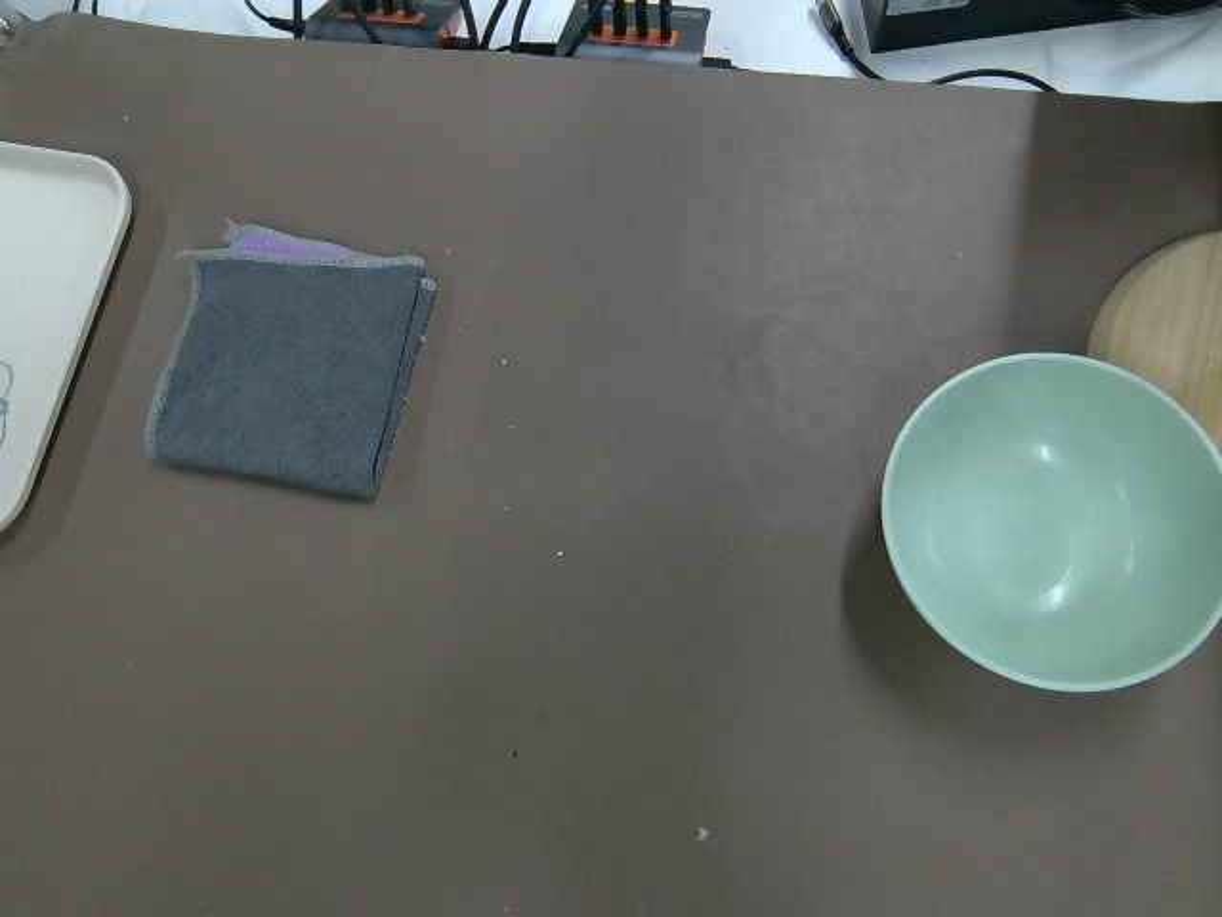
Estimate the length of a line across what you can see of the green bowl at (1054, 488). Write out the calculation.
Actual size ≈ 13.3 cm
Edge pixels: (1052, 354), (1052, 688)
Size in pixels = 688 - 354 = 334 px
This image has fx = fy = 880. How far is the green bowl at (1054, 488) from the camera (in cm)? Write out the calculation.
Depth = focal length × actual size / size in pixels = 880 × 13.3 / 334 = 35.0 cm
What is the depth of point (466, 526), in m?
0.427
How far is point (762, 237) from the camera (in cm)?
44.7
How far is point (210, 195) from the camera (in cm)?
48.9
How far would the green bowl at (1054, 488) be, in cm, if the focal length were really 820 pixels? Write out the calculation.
Depth = focal length × actual size / size in pixels = 820 × 13.3 / 334 = 32.7 cm
